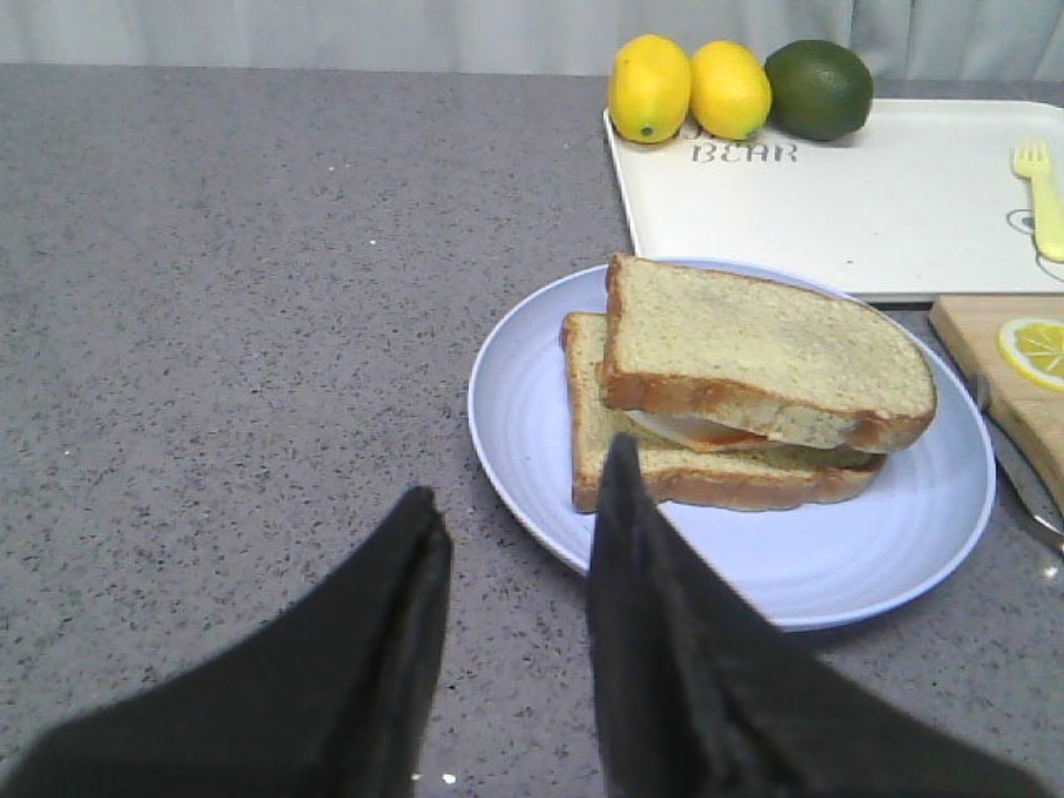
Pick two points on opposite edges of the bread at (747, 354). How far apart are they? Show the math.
True span ~ 13.9 cm
Edges: (611, 327), (935, 393)
Span in the image = sqrt((935 - 611)**2 + (393 - 327)**2) = 331 px
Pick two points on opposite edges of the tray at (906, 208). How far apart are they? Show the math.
True span ~ 28.0 cm
Edges: (624, 201), (1029, 201)
Span in the image = 1029 - 624 = 405 px
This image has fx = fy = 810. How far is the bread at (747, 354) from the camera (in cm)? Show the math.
Depth = focal length * true span / span in the image = 810 * 13.9 / 331 = 34.0 cm
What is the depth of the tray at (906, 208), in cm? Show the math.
Depth = focal length * true span / span in the image = 810 * 28.0 / 405 = 56.0 cm
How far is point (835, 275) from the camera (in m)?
0.492
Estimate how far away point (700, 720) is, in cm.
7.3
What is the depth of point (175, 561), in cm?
32.8
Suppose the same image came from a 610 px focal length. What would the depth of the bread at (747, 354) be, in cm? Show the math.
Depth = focal length * true span / span in the image = 610 * 13.9 / 331 = 25.6 cm
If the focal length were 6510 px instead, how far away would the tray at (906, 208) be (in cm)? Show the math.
Depth = focal length * true span / span in the image = 6510 * 28.0 / 405 = 450.1 cm
